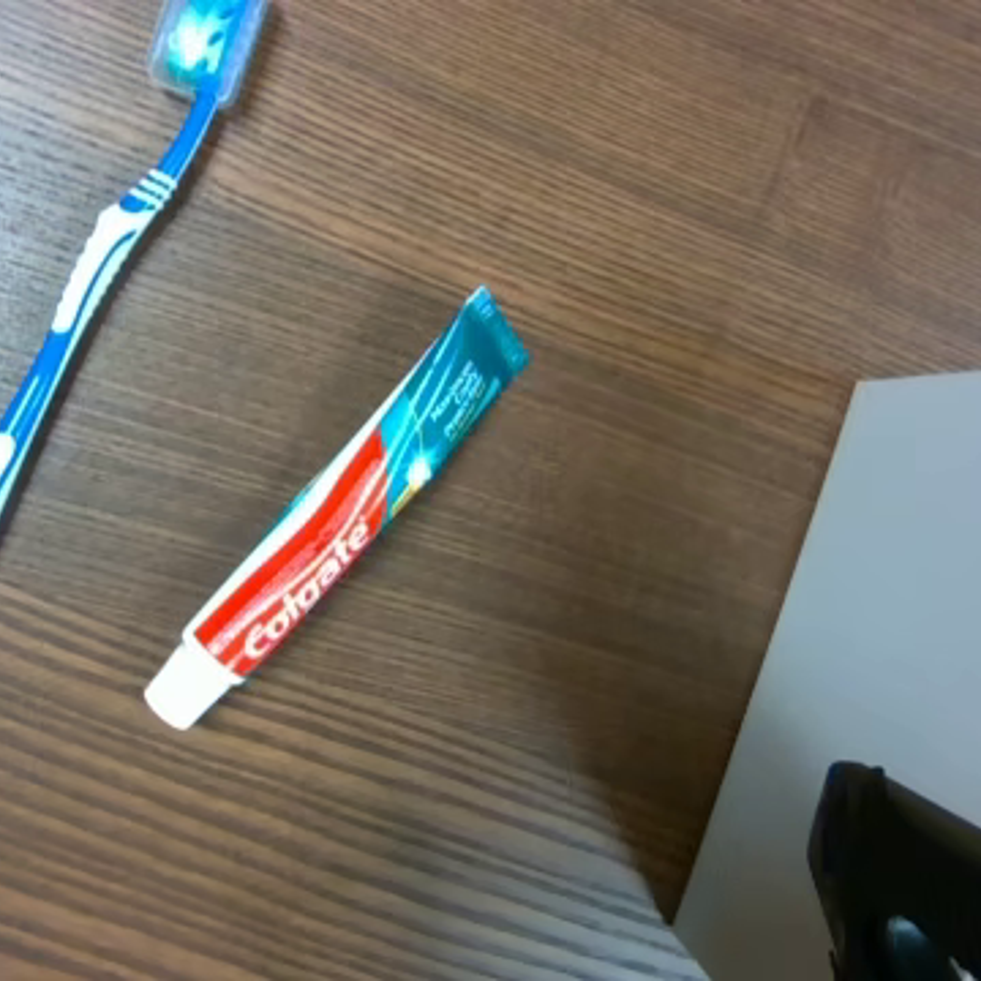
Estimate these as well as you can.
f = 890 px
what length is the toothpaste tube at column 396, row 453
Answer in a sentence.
The span of the toothpaste tube at column 396, row 453 along its longest direction is 14.4 cm.

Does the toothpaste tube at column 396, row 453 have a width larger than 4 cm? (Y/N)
N

